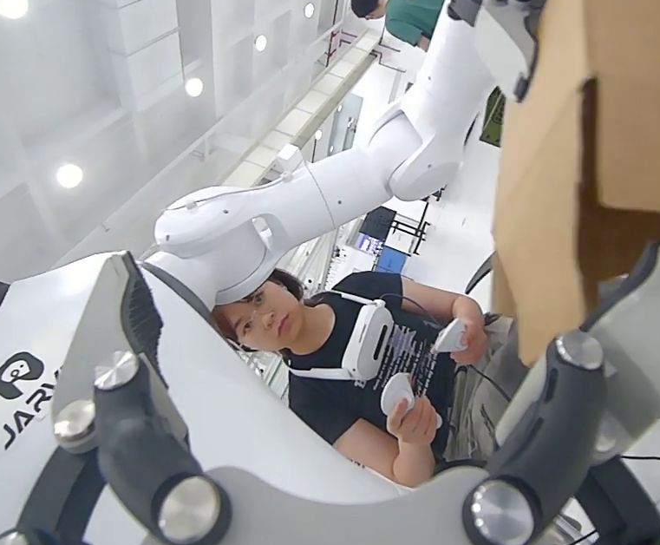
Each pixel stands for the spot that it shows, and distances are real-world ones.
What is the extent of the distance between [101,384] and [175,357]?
29.9 centimetres

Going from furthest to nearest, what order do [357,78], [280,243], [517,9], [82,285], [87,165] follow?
[357,78] → [87,165] → [280,243] → [82,285] → [517,9]

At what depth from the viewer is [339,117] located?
5834 mm

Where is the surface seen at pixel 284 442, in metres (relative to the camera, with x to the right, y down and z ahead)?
(-0.040, 0.147, 0.386)

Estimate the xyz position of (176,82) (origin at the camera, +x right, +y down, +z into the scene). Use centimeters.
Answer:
(-165.5, -203.3, 433.5)

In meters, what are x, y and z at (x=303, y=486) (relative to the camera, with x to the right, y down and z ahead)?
(-0.022, 0.179, 0.370)

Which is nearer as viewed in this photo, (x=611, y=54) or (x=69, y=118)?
(x=611, y=54)

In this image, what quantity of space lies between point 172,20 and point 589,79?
485.8 centimetres

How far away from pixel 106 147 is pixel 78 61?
32.79 inches

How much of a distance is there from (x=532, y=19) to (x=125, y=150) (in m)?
4.902

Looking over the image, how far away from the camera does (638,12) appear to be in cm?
9.5

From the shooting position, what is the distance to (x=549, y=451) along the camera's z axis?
0.222 feet

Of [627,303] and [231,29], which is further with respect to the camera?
[231,29]

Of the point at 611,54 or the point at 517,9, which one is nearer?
the point at 611,54

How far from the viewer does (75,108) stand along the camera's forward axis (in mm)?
3855

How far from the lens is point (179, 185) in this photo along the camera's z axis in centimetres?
499.9

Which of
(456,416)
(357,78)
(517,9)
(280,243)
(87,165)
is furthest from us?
(357,78)

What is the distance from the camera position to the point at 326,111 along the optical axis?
224.55 inches

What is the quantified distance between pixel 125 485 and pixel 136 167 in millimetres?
5087

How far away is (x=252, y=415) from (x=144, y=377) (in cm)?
31.8

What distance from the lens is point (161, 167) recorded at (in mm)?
4723

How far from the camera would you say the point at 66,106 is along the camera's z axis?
3779 millimetres

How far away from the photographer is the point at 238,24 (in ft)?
14.727
